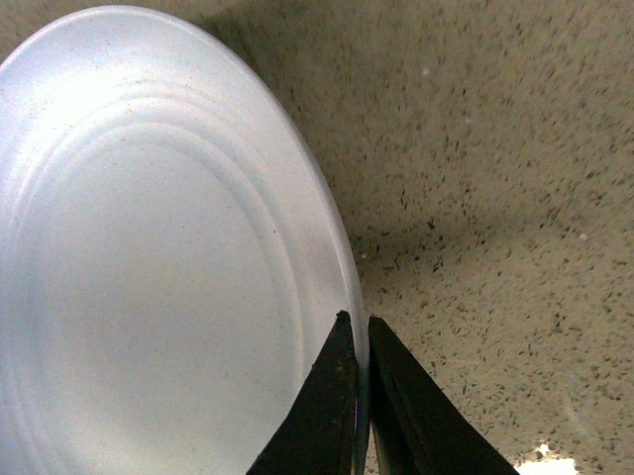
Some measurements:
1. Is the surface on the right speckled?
Yes, it's speckled.
2. If I'm looking through this camera, how far away is point (x=131, y=330)?
15 centimeters
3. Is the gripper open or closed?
The gripper looks closed, with its dark fingers together at the dish's rim.
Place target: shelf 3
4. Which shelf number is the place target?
Shelf 3
5. Please tell me the depth of point (x=486, y=294) as seen from the camera.
17 centimeters
6. depth from camera for the light blue plate at (x=149, y=248)
15 centimeters
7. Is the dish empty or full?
The dish is empty.
8. What's the distance to point (x=524, y=66) from the camera position?
17 centimeters
